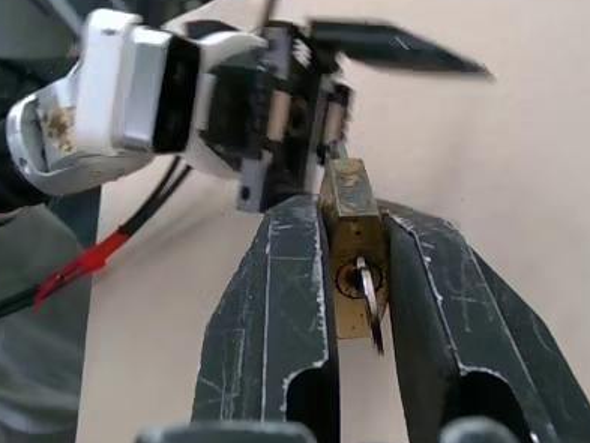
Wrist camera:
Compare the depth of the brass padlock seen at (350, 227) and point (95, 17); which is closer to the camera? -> Comparing the brass padlock seen at (350, 227) with point (95, 17), the nearer to the camera is the brass padlock seen at (350, 227).
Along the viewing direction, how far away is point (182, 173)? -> In camera coordinates, point (182, 173) has a depth of 402 mm.
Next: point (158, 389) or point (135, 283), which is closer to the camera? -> Looking at point (158, 389) and point (135, 283), the camera sits closer to point (158, 389).
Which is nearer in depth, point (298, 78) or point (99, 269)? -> For point (298, 78) versus point (99, 269), closer to the camera is point (298, 78).
